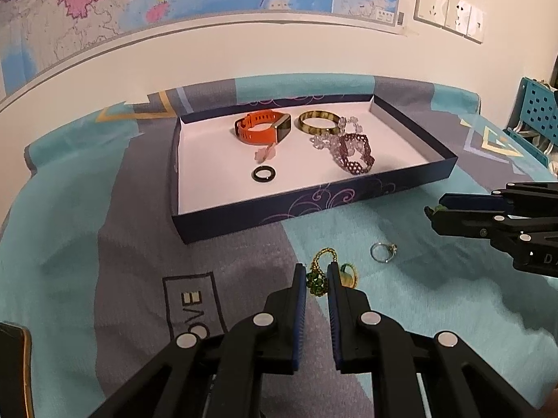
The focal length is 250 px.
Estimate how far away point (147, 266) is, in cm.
15.7
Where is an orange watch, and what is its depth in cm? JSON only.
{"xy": [282, 121], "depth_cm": 27.7}
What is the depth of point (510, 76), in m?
0.545
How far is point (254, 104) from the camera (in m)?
0.308
